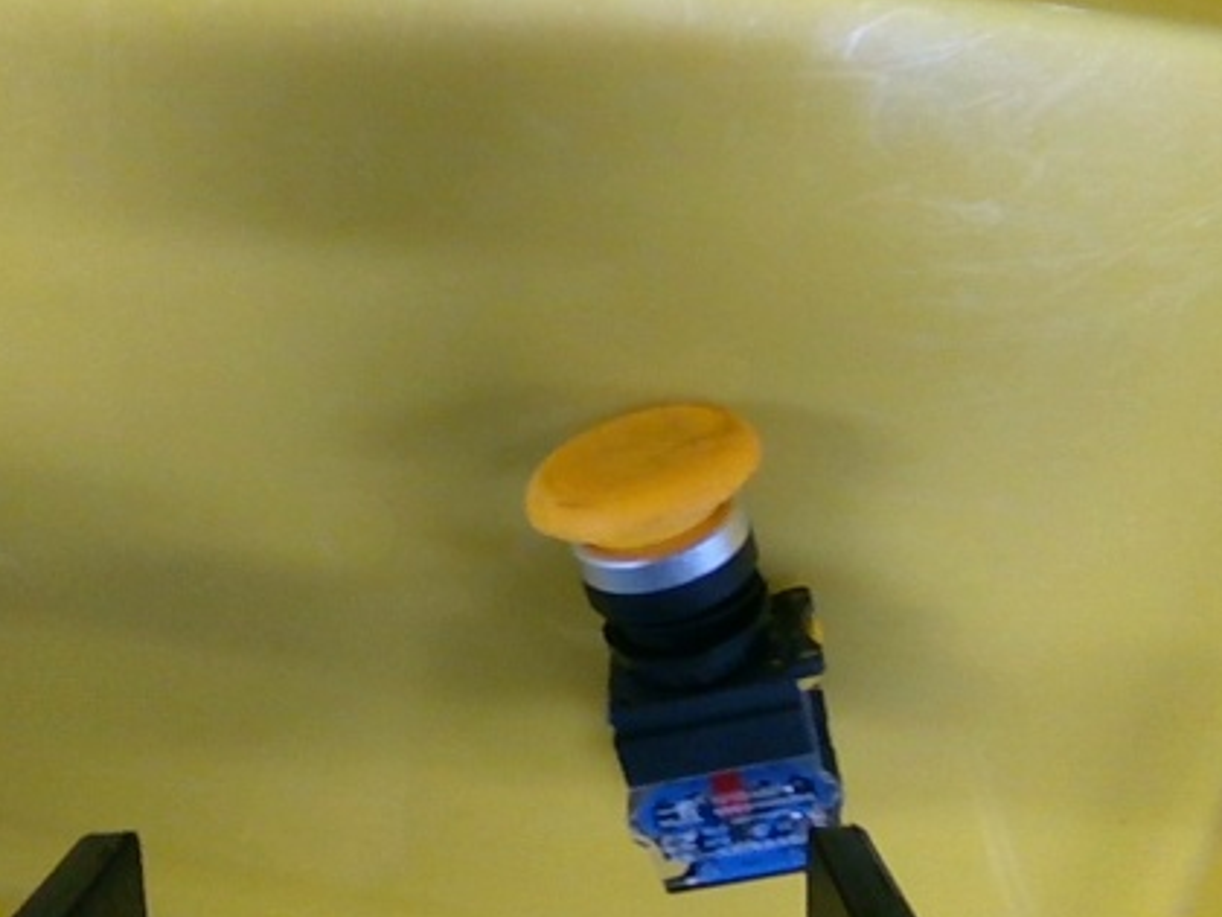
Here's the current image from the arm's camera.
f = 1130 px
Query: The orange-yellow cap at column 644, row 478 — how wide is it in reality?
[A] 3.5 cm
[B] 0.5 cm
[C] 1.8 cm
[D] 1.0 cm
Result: A
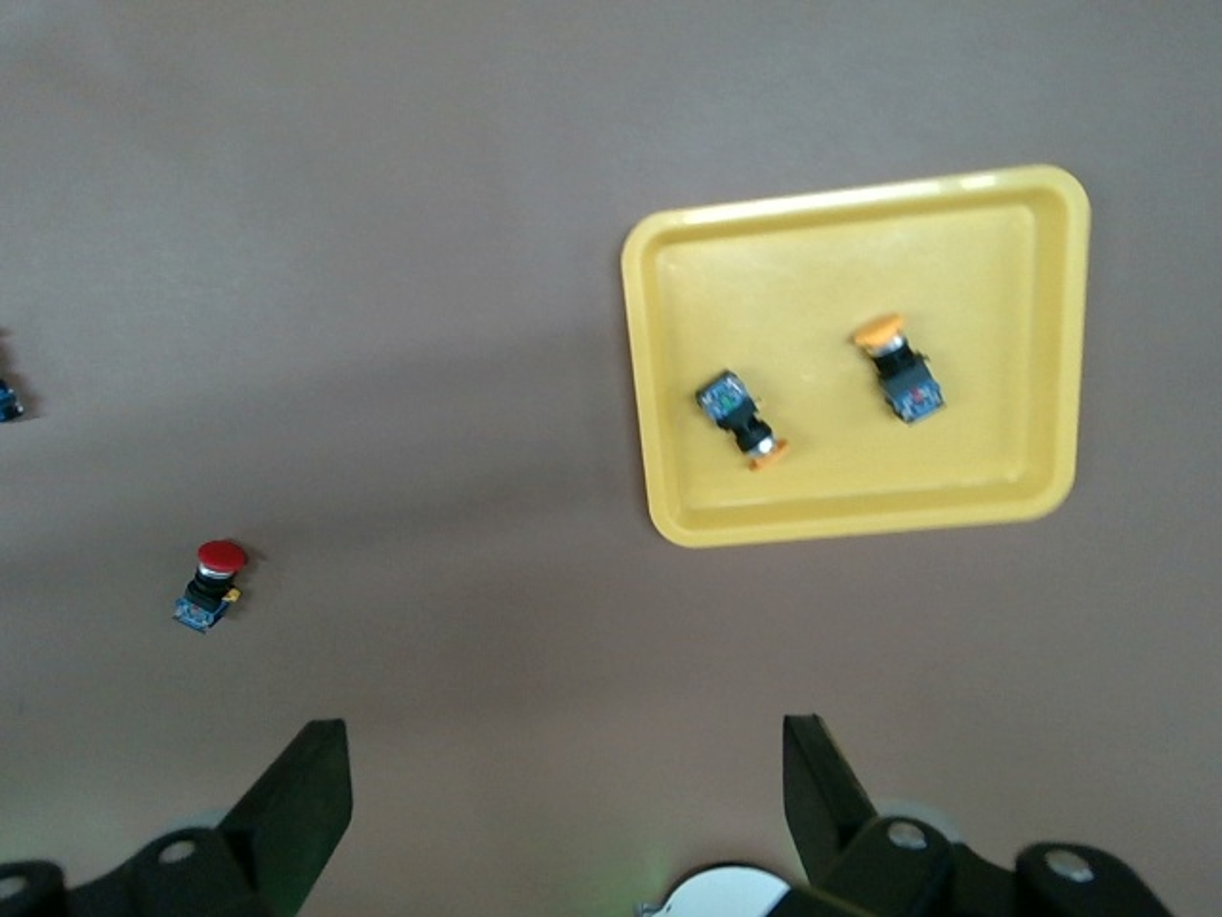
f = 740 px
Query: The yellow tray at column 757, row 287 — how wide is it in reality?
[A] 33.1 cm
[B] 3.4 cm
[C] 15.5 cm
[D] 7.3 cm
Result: A
